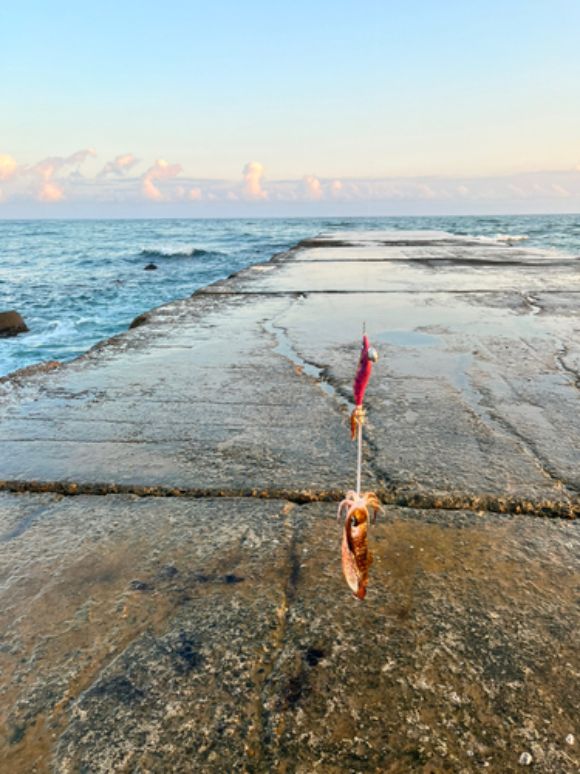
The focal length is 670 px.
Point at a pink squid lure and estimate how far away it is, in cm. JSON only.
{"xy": [362, 381], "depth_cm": 67.5}
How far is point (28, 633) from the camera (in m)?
0.92
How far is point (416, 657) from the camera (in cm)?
86.0
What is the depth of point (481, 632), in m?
0.90
